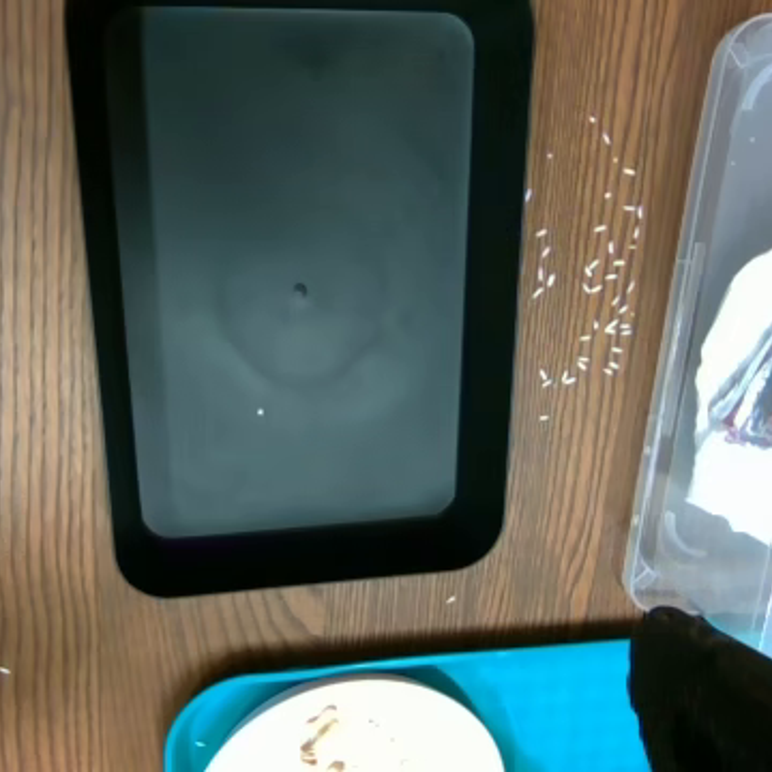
Prompt: how far till the fingertips are even with the black tray near 303,129
Measure in inches.
Response: around 10.4 inches

Prompt: Give the up/down error between the gripper's forward axis and the black tray near 303,129, measured in the wrist camera view. Measure in inches.
Response: up by 1.5 inches

